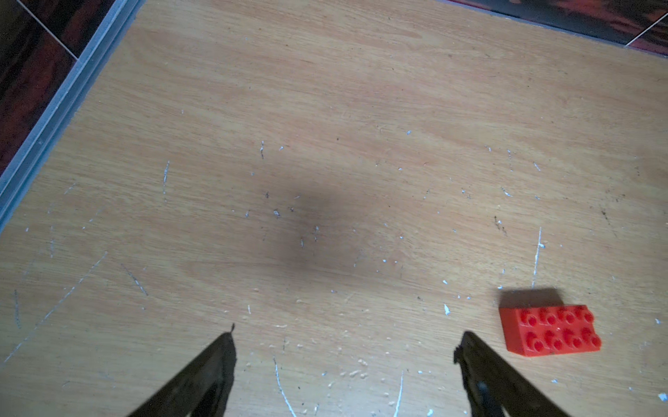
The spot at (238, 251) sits 19.6 centimetres from the camera.
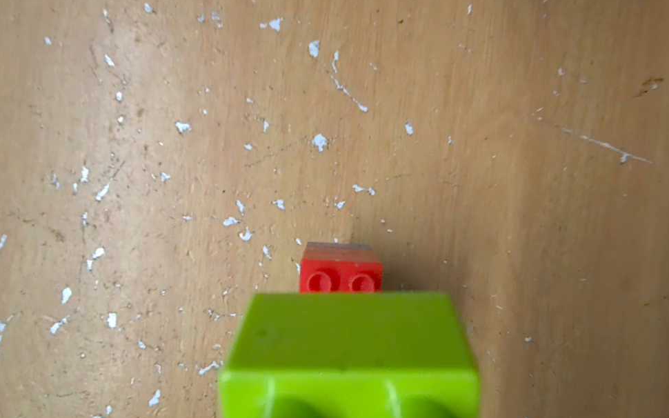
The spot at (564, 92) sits 27.2 centimetres from the camera.
